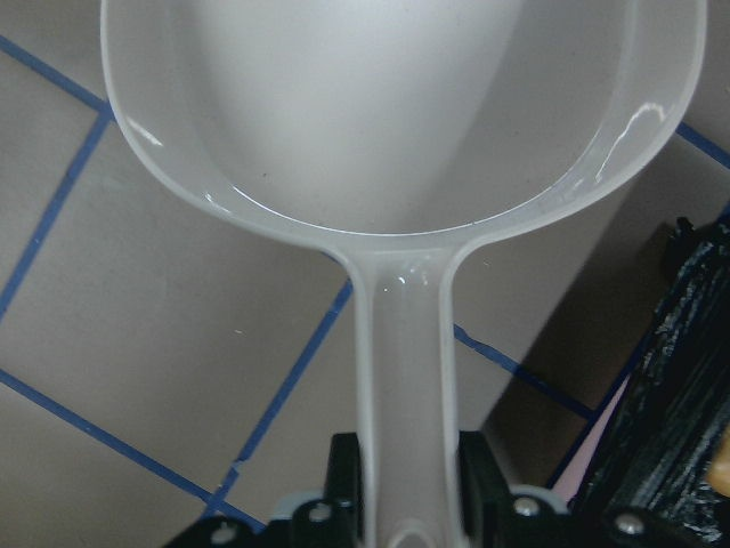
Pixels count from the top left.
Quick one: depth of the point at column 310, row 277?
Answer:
About 0.440 metres
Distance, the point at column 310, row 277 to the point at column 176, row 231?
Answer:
About 0.117 metres
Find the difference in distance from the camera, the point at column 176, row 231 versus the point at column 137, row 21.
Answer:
About 0.236 metres
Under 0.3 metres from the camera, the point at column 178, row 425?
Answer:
No
